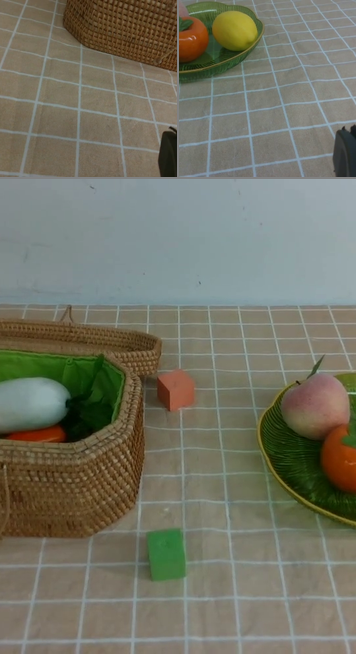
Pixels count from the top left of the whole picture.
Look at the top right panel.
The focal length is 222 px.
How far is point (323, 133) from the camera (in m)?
0.262
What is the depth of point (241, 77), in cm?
34.6
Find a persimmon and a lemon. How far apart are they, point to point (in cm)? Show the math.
Persimmon: pixel (180, 40), depth ≈ 33.6 cm
Lemon: pixel (234, 30), depth ≈ 35.2 cm
Offset in the image plane ≈ 8.1 cm
Depth offset = 35.2 - 33.6 = 1.6 cm
Total distance = √(offset in the image plane² + depth offset²) = √(8.1² + 1.6²) = 8.3 cm
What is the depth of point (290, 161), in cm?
23.9
